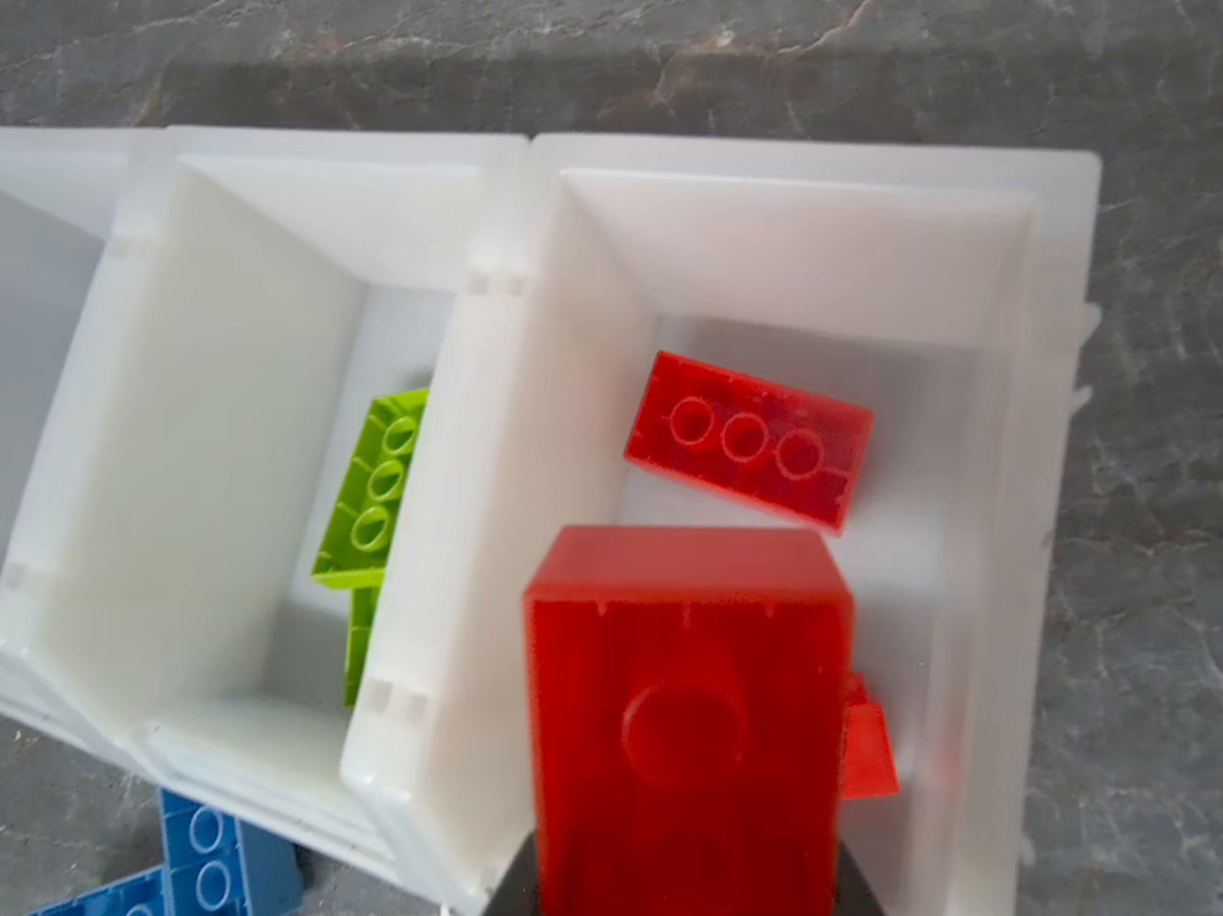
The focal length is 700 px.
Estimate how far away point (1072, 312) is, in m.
0.124
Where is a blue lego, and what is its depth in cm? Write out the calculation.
Pixel: (233, 870)
Opposite edges: (169, 873), (294, 860)
Apparent size = sqrt((294 - 169)^2 + (873 - 860)^2) = 126 px
True size: about 4.0 cm
Depth = focal length * true size / apparent size = 700 * 4.0 / 126 = 22.2 cm
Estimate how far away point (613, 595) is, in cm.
6.5
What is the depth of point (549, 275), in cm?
15.8
